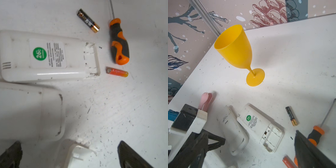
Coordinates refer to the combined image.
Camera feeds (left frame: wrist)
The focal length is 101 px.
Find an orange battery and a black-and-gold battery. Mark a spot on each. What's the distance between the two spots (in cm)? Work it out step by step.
Orange battery: at (116, 72), depth ≈ 17.2 cm
Black-and-gold battery: at (88, 21), depth ≈ 16.5 cm
Offset across the image ≈ 9.3 cm
Depth offset = 17.2 - 16.5 = 0.7 cm
Total distance = √(offset across the image² + depth offset²) = √(9.3² + 0.7²) = 9.3 cm
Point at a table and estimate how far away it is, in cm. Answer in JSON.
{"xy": [143, 117], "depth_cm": 19.4}
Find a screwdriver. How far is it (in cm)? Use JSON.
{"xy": [118, 42], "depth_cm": 16.9}
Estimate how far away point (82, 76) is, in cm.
13.5
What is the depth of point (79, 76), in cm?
13.3
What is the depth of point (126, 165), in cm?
8.2
